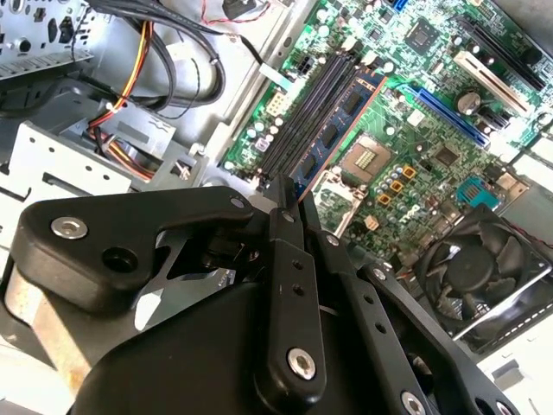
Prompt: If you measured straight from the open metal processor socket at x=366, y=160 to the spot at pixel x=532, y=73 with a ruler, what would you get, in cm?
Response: Around 16 centimeters, point to point.

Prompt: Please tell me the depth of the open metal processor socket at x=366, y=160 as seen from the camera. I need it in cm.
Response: About 34 centimeters.

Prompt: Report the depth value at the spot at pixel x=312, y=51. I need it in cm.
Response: I'd estimate 29 centimeters.

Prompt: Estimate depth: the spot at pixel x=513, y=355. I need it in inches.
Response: Estimated at 10 inches.

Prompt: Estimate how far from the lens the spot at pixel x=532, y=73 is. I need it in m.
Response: The depth is 0.30 meters.

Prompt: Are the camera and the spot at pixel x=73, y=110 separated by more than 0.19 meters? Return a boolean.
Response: True

